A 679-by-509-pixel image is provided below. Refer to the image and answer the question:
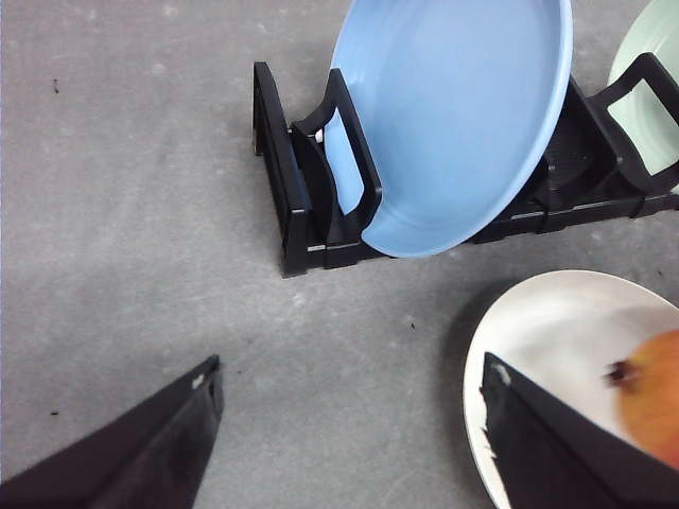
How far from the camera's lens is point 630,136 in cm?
42.2

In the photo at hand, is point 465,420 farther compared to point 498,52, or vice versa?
point 465,420

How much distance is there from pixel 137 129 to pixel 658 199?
1.380 ft

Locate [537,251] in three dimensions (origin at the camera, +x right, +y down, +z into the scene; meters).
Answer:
(0.145, -0.002, 0.381)

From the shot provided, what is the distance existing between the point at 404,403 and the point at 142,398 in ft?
0.512

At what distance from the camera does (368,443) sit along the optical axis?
0.949ft

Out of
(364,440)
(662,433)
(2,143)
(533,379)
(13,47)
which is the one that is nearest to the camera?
(662,433)

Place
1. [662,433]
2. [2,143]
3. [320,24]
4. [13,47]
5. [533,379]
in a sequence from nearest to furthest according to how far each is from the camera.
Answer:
[662,433], [533,379], [2,143], [13,47], [320,24]

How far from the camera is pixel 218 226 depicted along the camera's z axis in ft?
1.120

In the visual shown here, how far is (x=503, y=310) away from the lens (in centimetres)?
32.5

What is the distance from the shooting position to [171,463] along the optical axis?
0.306ft

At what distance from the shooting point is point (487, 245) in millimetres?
376

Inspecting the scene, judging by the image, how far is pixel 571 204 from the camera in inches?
14.33

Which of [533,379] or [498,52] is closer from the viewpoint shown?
[498,52]

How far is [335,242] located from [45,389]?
189 mm

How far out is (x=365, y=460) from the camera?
0.932 ft

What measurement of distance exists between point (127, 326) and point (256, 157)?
15.7cm

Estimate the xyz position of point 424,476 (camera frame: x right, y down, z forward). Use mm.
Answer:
(42, 132, 286)

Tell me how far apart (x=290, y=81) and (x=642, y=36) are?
1.017ft

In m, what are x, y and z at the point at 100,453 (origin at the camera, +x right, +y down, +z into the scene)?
(-0.042, 0.033, 0.080)

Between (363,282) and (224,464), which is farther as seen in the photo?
(363,282)

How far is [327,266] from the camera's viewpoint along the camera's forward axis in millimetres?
338

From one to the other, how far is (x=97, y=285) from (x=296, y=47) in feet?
0.904
